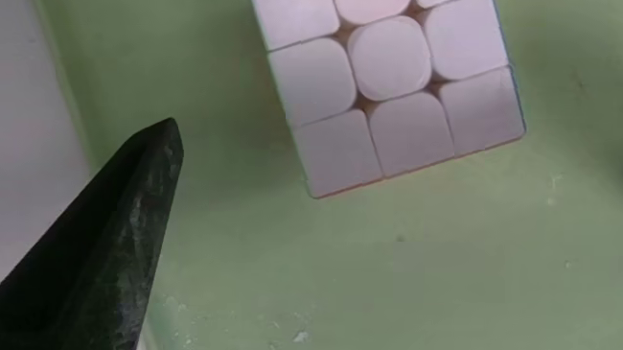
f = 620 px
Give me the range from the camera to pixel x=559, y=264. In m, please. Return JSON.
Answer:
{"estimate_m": 0.212}
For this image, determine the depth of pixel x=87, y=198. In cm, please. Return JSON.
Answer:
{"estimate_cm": 9.8}
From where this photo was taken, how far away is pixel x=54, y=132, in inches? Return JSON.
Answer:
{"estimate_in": 8.2}
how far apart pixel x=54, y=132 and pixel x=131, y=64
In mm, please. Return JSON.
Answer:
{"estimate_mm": 35}
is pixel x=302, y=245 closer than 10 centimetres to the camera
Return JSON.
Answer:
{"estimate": false}
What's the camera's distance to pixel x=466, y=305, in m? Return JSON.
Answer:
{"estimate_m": 0.215}
